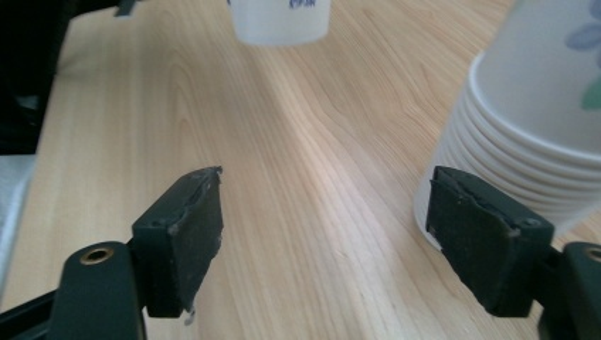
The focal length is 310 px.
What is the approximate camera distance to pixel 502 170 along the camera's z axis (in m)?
0.117

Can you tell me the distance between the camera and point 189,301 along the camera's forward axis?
0.243ft

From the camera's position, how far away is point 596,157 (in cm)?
9.8

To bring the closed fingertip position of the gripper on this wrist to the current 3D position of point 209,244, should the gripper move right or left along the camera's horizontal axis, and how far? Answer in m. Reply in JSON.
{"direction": "left", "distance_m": 0.035}

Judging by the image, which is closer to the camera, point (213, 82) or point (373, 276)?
point (373, 276)

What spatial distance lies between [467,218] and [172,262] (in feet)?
0.241

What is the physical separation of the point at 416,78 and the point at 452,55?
53 millimetres

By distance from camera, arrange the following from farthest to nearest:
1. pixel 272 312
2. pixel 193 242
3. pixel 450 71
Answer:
pixel 450 71, pixel 272 312, pixel 193 242

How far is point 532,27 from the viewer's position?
0.093 m

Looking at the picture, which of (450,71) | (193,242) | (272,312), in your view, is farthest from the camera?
(450,71)

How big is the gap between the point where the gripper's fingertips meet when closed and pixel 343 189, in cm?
10.6

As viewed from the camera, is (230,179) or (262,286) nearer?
(262,286)

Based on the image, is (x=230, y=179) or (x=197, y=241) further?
(x=230, y=179)

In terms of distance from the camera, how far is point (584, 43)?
0.081 metres

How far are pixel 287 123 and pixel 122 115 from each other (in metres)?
0.153

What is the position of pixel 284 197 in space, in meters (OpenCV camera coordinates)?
(-0.011, 0.020, 0.216)

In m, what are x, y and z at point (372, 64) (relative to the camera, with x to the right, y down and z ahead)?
(0.070, -0.101, 0.296)

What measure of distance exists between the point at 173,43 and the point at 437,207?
0.346m

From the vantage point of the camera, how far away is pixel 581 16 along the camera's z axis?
80mm

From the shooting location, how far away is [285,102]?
0.273 meters

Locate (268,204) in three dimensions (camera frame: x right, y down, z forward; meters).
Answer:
(-0.022, 0.024, 0.214)

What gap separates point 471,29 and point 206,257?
1.166 feet

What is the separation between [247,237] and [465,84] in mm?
150

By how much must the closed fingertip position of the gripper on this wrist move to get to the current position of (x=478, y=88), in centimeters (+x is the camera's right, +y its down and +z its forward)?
(6.2, -3.8, 0.8)

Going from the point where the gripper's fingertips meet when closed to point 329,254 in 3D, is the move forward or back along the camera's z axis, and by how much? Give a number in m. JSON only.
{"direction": "forward", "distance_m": 0.077}

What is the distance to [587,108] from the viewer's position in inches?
3.51

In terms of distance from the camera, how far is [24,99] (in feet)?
1.021
